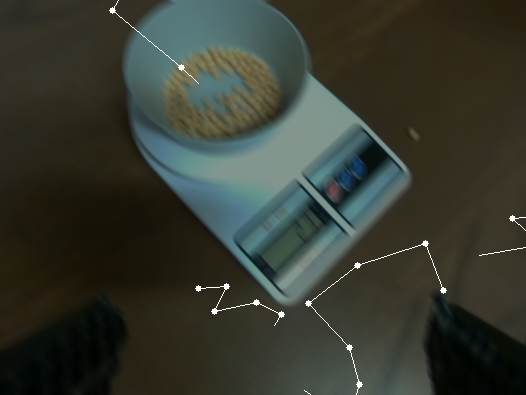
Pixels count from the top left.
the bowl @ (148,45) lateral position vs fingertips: 8.9cm to the left.
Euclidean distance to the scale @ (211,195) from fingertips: 18.3cm.
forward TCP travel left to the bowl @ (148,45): 19.6cm.
